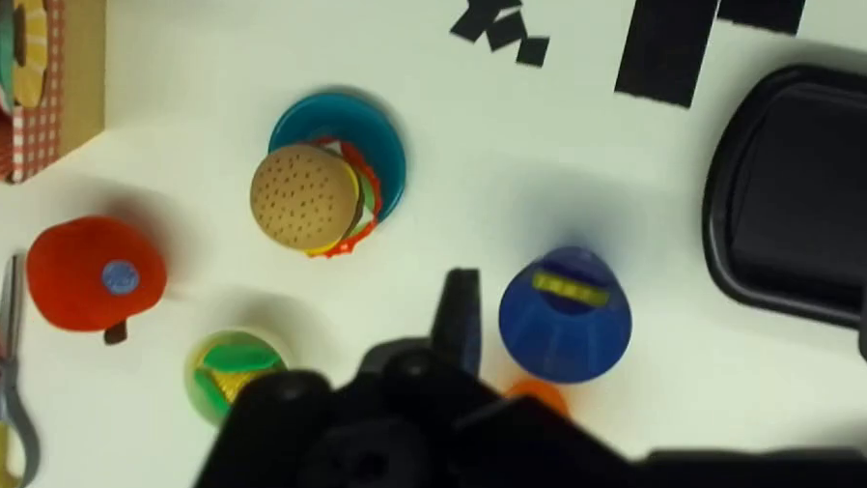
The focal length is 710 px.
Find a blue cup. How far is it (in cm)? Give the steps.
Position in the image: (567, 340)
Endpoints: (530, 263), (599, 376)
Size in the image = √((599 − 530)² + (376 − 263)²) = 132 px
Real size ≈ 7.8 cm
Depth = focal length × real size / size in the image = 710 × 7.8 / 132 = 42.0 cm
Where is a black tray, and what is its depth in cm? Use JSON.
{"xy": [817, 211], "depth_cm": 45.5}
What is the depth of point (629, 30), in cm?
45.5
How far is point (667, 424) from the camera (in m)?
0.499
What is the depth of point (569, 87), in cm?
46.7
